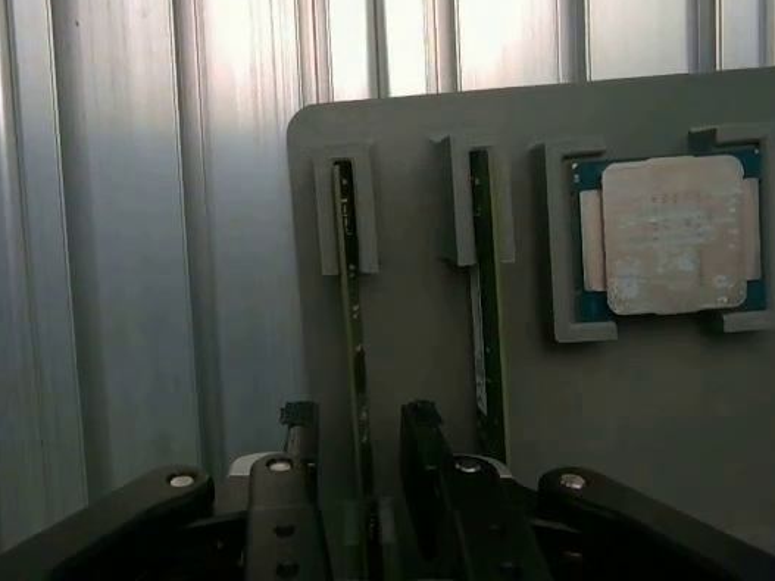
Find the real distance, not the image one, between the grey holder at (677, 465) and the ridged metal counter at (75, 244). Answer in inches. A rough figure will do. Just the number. 8
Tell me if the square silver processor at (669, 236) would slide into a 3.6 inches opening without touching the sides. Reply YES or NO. YES
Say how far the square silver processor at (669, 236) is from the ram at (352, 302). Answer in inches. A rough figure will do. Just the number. 4
